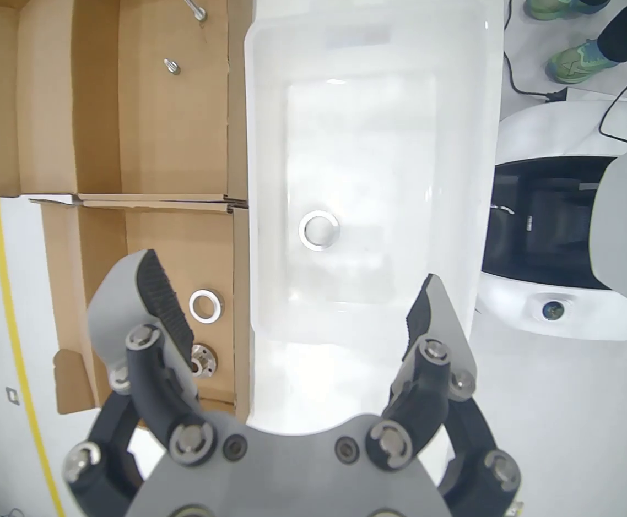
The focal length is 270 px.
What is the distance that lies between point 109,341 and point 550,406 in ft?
4.997

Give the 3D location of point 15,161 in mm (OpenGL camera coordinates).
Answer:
(-497, 165, -372)

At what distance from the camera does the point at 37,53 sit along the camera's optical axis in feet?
1.028

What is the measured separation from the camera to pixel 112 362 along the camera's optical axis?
0.248ft

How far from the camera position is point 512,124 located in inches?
26.19

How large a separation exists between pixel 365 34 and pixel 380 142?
0.105 metres

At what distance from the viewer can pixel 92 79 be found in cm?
30.8

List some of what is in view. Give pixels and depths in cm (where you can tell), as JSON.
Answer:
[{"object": "metal ring", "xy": [320, 230]}, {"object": "clear plastic tray", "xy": [266, 108]}, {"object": "flange", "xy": [203, 363], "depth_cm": 37.2}]

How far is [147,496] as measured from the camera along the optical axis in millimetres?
47

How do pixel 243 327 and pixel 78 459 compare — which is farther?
pixel 243 327

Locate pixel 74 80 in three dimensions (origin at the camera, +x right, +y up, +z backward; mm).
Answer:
(-296, 223, -287)

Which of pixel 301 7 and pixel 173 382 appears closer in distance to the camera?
pixel 173 382

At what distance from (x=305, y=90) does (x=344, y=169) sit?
106 mm

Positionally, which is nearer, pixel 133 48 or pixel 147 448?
pixel 133 48

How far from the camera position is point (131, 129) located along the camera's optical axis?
13.78 inches

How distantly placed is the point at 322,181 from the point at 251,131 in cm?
11.5

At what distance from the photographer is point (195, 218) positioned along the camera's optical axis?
1.161ft

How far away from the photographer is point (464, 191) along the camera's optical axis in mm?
306
